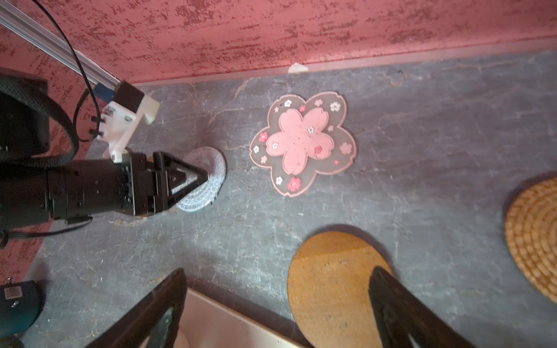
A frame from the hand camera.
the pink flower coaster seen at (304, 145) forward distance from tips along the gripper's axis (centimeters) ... 20.1
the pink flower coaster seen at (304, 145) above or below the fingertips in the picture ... above
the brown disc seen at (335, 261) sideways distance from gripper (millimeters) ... right: 64
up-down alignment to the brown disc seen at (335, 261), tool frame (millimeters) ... down: 88
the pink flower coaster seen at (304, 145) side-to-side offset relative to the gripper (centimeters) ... right: 4.1
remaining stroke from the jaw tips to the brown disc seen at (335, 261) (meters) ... 0.085
